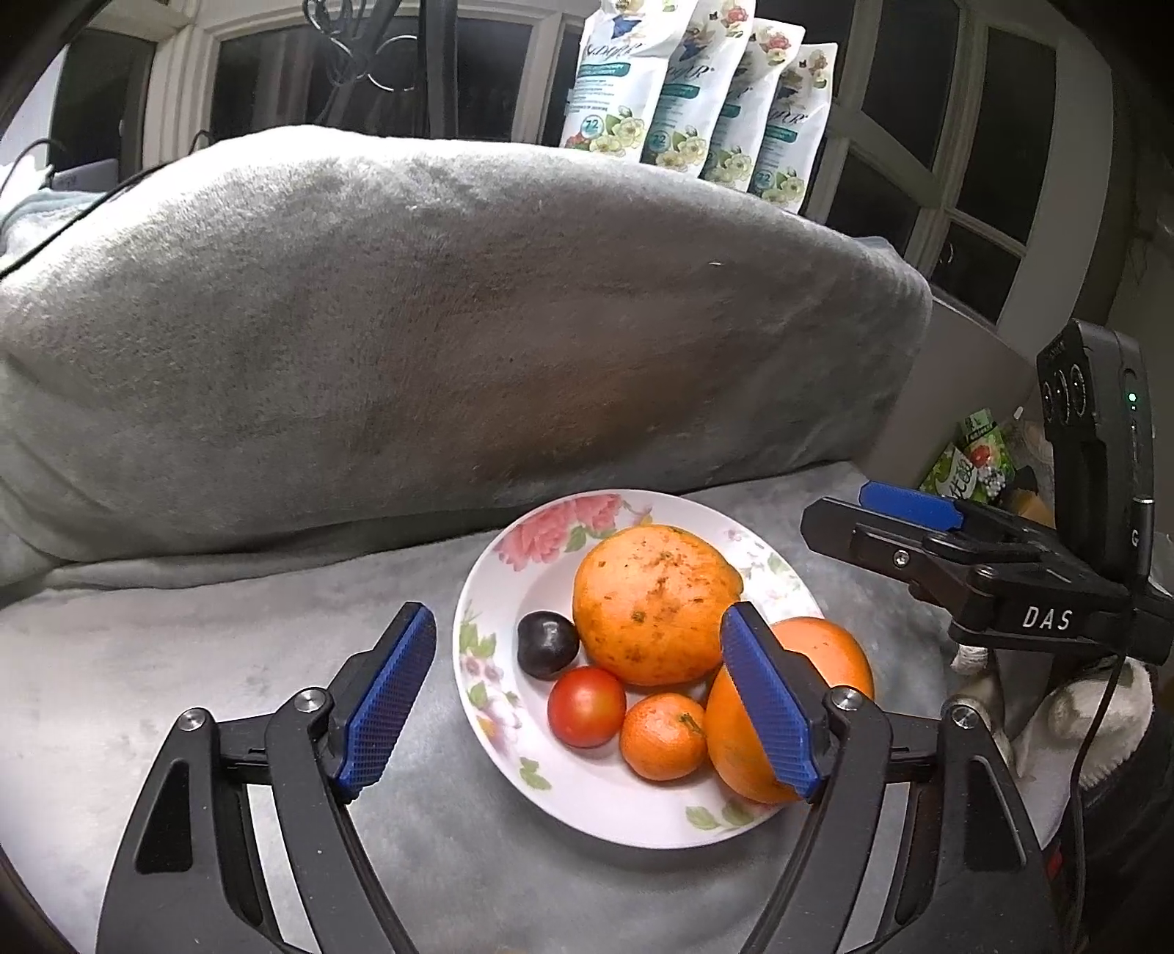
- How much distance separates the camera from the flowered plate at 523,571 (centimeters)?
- Estimated at 20.8 centimeters.
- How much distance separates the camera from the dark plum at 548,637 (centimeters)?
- Estimated at 17.7 centimeters.
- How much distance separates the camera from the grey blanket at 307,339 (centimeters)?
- Estimated at 13.3 centimeters.
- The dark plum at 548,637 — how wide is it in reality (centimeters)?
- Just about 2.6 centimeters.
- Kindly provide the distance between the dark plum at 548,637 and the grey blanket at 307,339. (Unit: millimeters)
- Looks like 148 millimeters.
